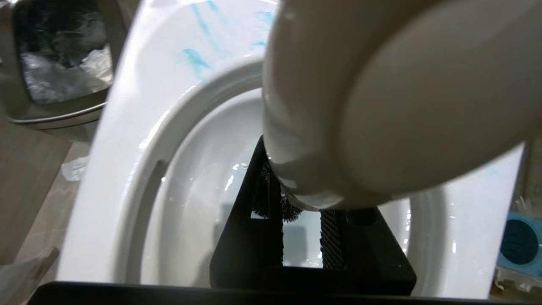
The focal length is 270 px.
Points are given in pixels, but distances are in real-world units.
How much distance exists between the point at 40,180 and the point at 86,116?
0.35m

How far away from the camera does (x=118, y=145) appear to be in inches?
9.25

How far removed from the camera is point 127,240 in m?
0.24

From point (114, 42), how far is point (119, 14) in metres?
0.05

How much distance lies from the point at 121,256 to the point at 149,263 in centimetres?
5.5

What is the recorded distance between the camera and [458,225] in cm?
24.6

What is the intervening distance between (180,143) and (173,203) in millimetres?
70

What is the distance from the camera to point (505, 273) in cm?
54.5

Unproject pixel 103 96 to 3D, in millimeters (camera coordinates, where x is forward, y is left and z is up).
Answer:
(369, 228, 75)

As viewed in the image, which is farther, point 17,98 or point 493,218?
point 17,98

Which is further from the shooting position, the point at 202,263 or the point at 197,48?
the point at 202,263

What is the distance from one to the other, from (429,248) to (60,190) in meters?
0.74

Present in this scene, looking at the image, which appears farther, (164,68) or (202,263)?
(202,263)

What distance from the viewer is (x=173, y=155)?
295 millimetres

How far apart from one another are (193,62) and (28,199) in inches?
22.91

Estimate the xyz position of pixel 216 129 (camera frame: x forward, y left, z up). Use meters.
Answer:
(0.329, 0.065, 0.027)

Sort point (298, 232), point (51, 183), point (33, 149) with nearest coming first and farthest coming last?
point (298, 232), point (33, 149), point (51, 183)

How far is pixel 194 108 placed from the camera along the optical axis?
273mm

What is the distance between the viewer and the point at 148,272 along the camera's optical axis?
27.4cm

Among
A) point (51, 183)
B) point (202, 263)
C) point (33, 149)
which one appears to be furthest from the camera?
point (51, 183)

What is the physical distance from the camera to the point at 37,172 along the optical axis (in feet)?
1.90

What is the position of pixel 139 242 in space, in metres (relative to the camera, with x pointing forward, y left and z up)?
(0.264, 0.128, -0.088)

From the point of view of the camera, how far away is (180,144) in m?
0.29
